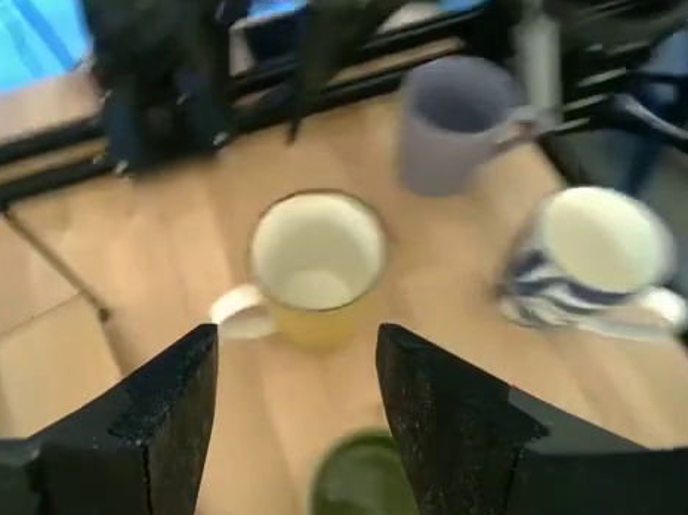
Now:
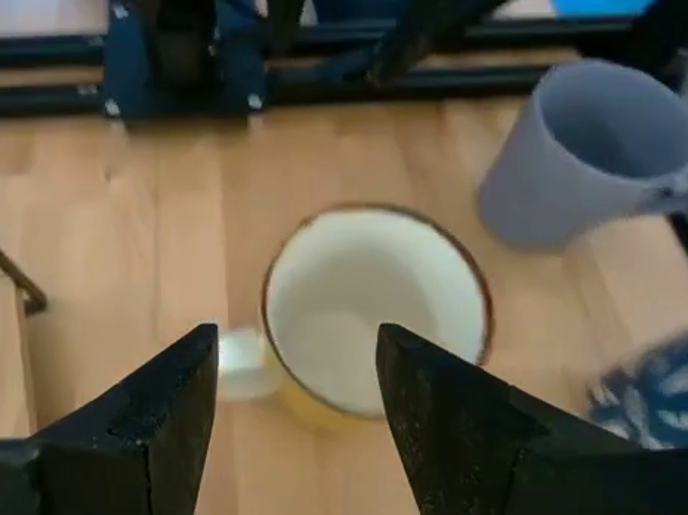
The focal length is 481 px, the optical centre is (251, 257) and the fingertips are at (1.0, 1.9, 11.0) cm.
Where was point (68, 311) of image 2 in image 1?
[126, 315]
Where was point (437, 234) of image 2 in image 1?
[351, 201]
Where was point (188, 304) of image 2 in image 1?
[206, 291]
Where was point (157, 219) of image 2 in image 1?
[170, 238]
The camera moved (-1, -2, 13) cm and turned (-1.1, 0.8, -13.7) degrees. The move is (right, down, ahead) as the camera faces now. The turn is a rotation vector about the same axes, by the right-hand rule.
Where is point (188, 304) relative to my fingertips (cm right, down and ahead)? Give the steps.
Match in image 1: (206, 291)
Lens distortion: small
With the camera's turn undone = (206, 291) rotated by (1.1, -0.8, 13.7) degrees = (194, 269)
Disparity in y = 269 - 304 = -35 px
Pixels from centre = 269 - 257 = 12 px
Depth = (focal length * move down - pixels from centre * move ahead) / disparity = (481 * (-2) - 12 * 13) / (-35) = (-962 - 156) / (-35) = -1118 / (-35) = 31.9 cm
Right of the camera = (x - centre x) * depth / focal length = (188 - 251) * 31.9 / 481 = -4.2 cm
Down from the camera = (y - centre y) * depth / focal length = (304 - 257) * 31.9 / 481 = 3.1 cm
From the fingertips = (right, down, depth) - fingertips = (-4.2, 3.1, 31.9) - (1.0, 1.9, 11.0) = (-5.2, 1.2, 20.9) cm
Would the fingertips close on that exact spot? no
